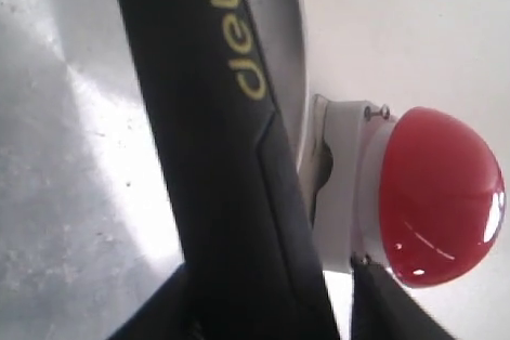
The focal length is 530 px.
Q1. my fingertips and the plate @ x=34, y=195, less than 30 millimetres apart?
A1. No.

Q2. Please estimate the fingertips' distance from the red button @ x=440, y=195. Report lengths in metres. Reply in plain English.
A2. Right now, the red button @ x=440, y=195 is 0.13 metres from the gripper tips.

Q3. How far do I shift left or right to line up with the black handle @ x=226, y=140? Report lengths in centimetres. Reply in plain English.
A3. Centering the tool tip on the black handle @ x=226, y=140 calls for a sideways translation of 1 centimetre to the left.

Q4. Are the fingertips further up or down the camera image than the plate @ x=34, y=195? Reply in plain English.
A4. In the camera image, the fingertips appear further down.

